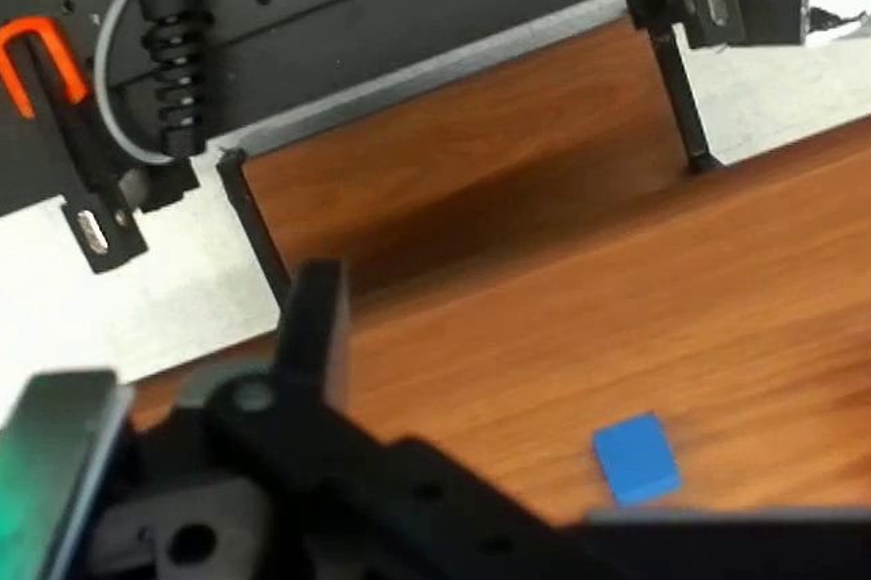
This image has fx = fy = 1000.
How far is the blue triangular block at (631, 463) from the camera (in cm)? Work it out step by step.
Physical size ≈ 3.3 cm
Opposite edges: (600, 475), (672, 448)
Apparent size = sqrt((672 - 600)^2 + (475 - 448)^2) = 77 px
Distance from the camera = focal length * physical size / apparent size = 1000 * 3.3 / 77 = 42.9 cm
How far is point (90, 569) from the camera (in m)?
0.093
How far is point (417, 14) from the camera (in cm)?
42.8
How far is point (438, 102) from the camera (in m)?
1.119
